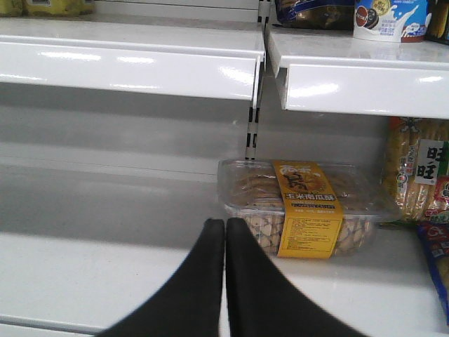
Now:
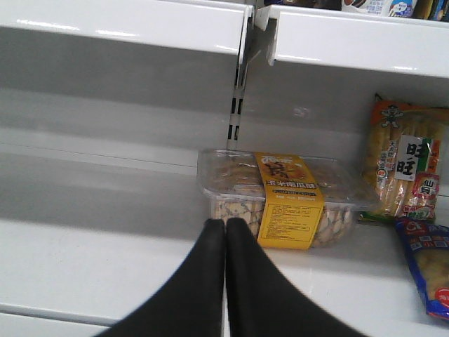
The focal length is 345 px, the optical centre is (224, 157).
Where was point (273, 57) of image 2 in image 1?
[285, 105]
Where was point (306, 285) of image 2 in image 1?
[327, 295]
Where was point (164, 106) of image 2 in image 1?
[183, 118]
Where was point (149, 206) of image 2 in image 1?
[173, 217]
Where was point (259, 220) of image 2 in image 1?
[279, 232]
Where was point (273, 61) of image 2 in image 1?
[285, 109]
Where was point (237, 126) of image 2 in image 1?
[255, 134]
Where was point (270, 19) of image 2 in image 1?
[281, 68]
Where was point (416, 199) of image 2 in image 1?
[438, 202]
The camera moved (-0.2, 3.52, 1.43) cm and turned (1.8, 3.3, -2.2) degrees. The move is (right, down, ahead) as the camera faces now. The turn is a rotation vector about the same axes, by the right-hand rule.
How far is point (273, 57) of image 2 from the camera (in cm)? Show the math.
Match in image 1: (285, 105)
Lens distortion: small
Corrected for the turn = (285, 105) rotated by (-1.8, -3.3, 2.2) degrees = (266, 118)
Shift in y = 118 - 57 = 61 px
Pixels from centre = 118 - 157 = -39 px
Depth = (focal length · move down - pixels from centre · move ahead) / shift = (345 · 3.52 - (-39) · 1.43) / 61 = (1214.4 - (-55.77)) / 61 = 1270.17 / 61 = 20.8 cm
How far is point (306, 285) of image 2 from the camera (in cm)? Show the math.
Match in image 1: (327, 295)
Lens distortion: small
Corrected for the turn = (327, 295) rotated by (-1.8, -3.3, 2.2) degrees = (301, 309)
Shift in y = 309 - 285 = 24 px
Pixels from centre = 309 - 157 = 152 px
Depth = (focal length · move down - pixels from centre · move ahead) / shift = (345 · 3.52 - 152 · 1.43) / 24 = (1214.4 - 217.36) / 24 = 997.04 / 24 = 41.5 cm
